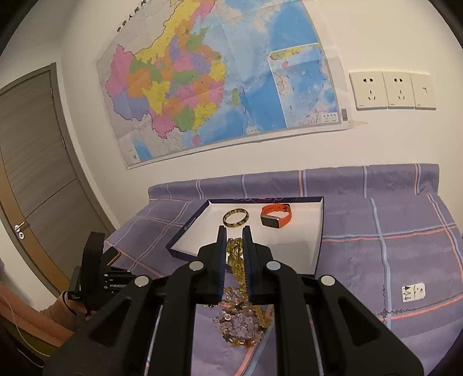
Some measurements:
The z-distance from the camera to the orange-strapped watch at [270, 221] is 34.4 centimeters.
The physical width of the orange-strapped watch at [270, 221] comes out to 6.3 centimeters.
